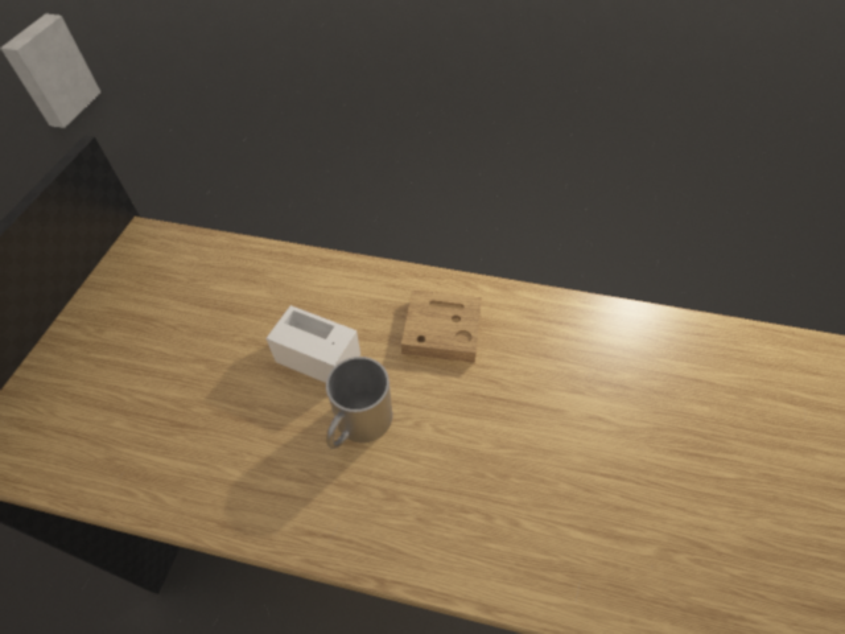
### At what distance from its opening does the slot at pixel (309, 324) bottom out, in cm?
3.1 cm

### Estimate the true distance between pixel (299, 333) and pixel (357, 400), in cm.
13.2 cm

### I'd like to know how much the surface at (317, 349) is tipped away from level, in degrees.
1°

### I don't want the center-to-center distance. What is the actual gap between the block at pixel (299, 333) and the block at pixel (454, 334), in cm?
6.5 cm

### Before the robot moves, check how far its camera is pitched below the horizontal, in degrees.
54°

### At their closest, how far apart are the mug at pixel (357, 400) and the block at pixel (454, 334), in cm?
7.8 cm

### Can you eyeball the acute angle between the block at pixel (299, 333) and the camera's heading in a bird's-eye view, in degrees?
65°

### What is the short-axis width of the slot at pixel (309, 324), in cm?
2.7 cm

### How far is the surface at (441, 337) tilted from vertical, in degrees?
90°

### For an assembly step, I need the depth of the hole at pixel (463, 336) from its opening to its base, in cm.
0.6 cm

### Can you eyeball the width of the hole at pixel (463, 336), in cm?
2.6 cm

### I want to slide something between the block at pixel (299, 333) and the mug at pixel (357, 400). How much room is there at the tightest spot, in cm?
1.9 cm

